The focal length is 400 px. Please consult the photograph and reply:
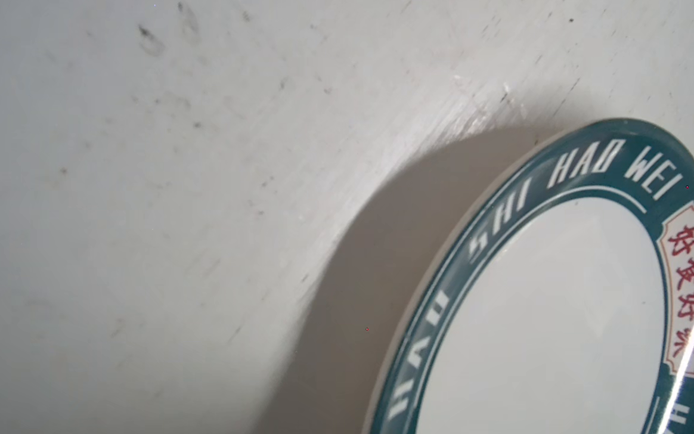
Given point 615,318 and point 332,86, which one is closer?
point 332,86

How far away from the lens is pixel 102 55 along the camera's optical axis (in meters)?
0.07

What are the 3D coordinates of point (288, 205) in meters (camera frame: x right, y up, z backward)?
(-0.012, 0.002, -0.087)

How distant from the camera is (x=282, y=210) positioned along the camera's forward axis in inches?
3.41

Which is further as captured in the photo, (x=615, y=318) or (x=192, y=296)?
(x=615, y=318)

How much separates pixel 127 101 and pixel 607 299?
159 mm

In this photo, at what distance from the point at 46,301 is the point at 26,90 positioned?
0.03 meters

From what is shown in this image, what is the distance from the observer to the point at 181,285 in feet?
0.26

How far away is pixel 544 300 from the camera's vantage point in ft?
0.41

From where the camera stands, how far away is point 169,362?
81 mm

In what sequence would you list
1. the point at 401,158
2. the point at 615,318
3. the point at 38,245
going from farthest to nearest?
1. the point at 615,318
2. the point at 401,158
3. the point at 38,245

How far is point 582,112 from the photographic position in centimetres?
12.8

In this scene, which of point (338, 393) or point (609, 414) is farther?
point (609, 414)

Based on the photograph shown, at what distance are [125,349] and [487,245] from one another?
8.6 centimetres

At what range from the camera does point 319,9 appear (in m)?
0.09

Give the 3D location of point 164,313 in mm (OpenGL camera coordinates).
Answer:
(-35, -17, -79)

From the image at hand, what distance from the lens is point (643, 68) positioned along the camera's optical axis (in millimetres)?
141

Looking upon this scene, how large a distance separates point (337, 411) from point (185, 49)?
8.3 cm

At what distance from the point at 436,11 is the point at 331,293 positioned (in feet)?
0.22

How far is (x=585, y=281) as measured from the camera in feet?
0.44

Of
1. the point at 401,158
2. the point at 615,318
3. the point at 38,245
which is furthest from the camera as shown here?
the point at 615,318

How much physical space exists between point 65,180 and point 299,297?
1.87 inches

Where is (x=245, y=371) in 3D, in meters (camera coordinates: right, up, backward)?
(-0.022, -0.032, -0.089)
